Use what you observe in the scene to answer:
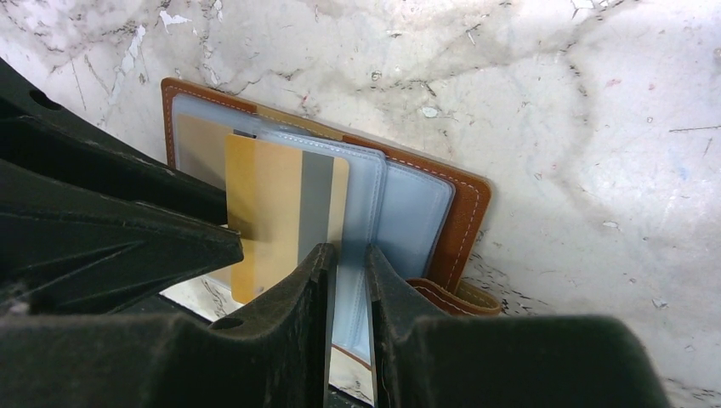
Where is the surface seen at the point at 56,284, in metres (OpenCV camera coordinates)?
(-0.104, 0.027, 0.124)

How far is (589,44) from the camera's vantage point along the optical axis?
0.324ft

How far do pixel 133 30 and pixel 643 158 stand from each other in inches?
8.73

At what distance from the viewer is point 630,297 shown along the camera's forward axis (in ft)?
0.376

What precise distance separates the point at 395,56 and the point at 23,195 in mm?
118

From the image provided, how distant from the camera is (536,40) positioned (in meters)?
0.104

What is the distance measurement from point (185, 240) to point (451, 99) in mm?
107

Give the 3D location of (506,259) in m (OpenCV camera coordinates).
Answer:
(0.051, 0.019, 0.130)

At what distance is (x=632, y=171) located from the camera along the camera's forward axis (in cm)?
10.4

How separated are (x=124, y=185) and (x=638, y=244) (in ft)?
0.586

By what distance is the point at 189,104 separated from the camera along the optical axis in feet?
0.539

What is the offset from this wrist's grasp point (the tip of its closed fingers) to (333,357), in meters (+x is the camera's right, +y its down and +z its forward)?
(-0.010, 0.060, 0.042)

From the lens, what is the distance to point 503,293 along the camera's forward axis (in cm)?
13.4

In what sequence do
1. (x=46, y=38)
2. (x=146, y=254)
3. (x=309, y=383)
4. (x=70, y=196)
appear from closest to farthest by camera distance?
(x=309, y=383)
(x=70, y=196)
(x=146, y=254)
(x=46, y=38)

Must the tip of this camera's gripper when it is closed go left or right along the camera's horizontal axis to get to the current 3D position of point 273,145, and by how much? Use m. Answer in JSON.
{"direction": "left", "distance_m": 0.030}

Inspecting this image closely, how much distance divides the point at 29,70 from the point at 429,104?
27.8 centimetres

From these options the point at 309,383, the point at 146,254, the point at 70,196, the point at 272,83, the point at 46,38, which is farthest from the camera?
the point at 46,38

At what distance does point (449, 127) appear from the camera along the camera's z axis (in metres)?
0.124

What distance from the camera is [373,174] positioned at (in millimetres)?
134

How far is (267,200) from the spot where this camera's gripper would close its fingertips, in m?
0.041

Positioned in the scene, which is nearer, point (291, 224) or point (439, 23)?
point (439, 23)

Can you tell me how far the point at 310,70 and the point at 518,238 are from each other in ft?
0.322

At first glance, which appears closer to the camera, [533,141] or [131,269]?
[533,141]

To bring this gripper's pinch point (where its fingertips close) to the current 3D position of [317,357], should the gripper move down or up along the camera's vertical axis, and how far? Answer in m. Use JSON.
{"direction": "down", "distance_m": 0.022}

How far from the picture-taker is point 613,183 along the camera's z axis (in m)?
0.107

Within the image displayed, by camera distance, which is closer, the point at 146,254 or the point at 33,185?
the point at 33,185

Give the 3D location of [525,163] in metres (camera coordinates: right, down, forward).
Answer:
(0.052, -0.013, 0.117)
